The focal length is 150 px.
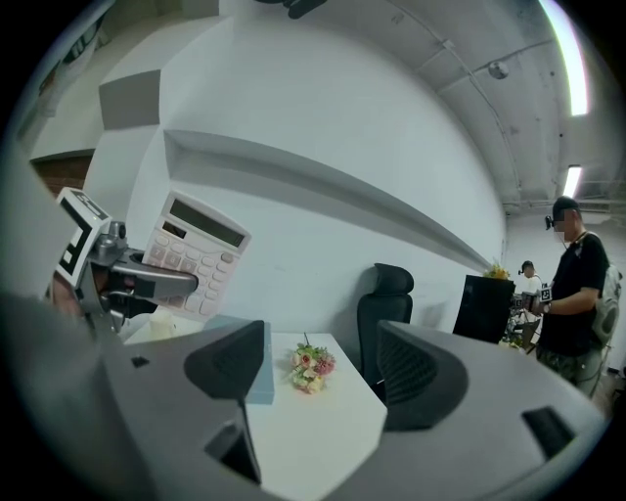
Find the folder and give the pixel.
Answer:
(259, 381)

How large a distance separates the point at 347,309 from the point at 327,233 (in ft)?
1.443

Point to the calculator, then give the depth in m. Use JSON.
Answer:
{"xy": [195, 255], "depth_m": 0.151}

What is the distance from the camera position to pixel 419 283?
0.996 metres

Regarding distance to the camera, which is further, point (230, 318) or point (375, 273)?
point (375, 273)

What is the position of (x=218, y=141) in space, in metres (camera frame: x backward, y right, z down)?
(-0.412, -0.364, -0.391)

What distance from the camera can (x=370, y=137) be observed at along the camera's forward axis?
1.882 feet

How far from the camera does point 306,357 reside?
367 millimetres

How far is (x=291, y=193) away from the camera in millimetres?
632

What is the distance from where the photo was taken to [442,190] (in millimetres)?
801

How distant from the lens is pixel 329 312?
29.09 inches

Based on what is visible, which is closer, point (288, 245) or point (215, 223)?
point (215, 223)

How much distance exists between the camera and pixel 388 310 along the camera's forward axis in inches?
28.59

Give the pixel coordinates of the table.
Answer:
(314, 420)

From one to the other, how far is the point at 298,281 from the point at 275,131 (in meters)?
0.623

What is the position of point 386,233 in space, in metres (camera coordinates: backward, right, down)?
(-0.837, 0.417, -0.085)

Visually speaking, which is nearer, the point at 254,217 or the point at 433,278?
the point at 254,217

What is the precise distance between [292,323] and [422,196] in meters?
0.978

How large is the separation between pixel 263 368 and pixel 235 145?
0.734 metres

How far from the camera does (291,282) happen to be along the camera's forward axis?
2.172 ft
